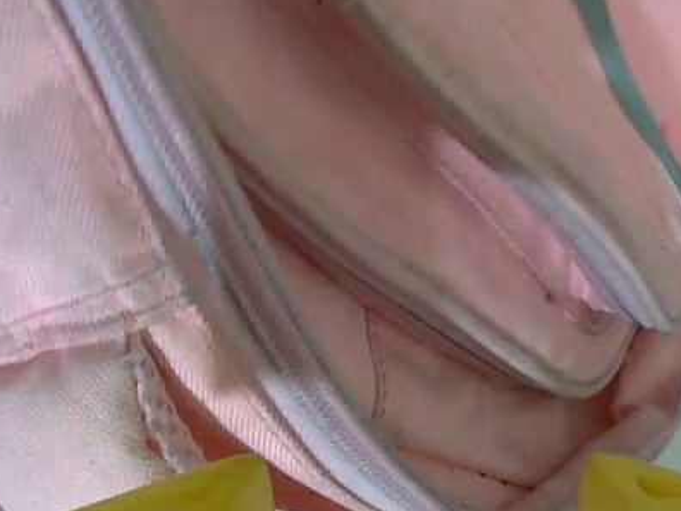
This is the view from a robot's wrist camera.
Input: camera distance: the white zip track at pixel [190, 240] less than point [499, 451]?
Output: yes
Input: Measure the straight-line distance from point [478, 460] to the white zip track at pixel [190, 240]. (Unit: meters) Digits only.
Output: 0.105
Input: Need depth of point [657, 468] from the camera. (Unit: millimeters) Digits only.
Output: 81
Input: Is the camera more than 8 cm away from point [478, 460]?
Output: yes
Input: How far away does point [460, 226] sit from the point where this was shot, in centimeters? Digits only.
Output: 15.9
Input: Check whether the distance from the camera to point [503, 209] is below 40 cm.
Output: yes
